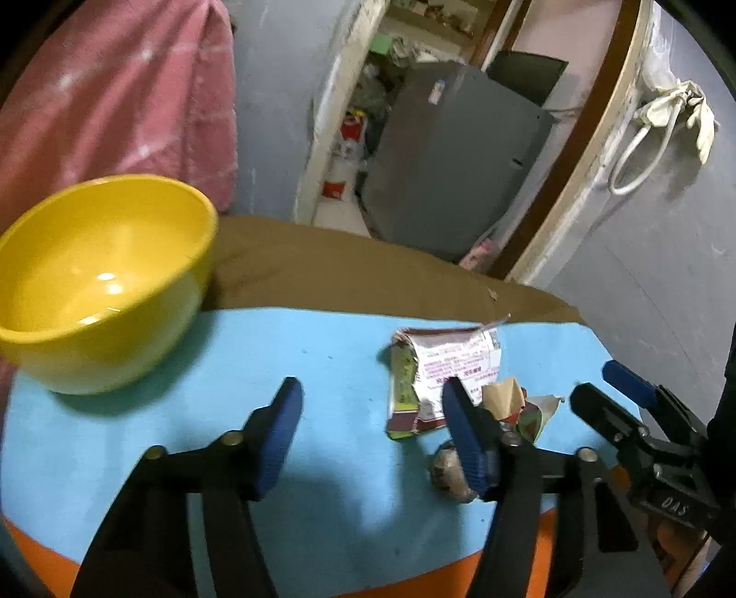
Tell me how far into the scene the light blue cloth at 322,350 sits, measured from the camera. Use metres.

0.151 m

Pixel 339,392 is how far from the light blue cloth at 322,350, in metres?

0.025 m

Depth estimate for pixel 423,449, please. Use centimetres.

13.4 cm

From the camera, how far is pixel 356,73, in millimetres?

394 mm

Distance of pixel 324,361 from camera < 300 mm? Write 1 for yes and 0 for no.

1

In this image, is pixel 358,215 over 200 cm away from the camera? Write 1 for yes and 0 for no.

0

